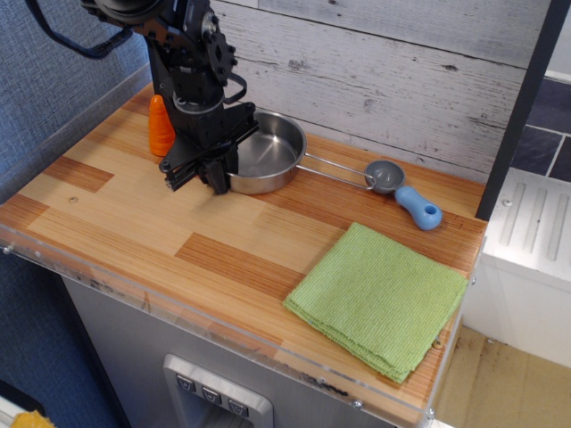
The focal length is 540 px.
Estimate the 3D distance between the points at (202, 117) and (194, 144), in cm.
3.6
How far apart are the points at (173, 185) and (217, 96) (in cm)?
8.7
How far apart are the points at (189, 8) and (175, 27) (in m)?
0.017
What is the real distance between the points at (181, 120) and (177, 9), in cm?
12.5
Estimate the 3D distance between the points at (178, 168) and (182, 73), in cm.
9.5
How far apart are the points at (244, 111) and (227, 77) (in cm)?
6.0
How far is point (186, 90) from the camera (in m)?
0.406
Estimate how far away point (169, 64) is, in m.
0.391
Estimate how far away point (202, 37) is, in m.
0.359
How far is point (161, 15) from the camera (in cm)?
31.5
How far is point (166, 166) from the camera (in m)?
0.440
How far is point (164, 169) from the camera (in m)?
0.438
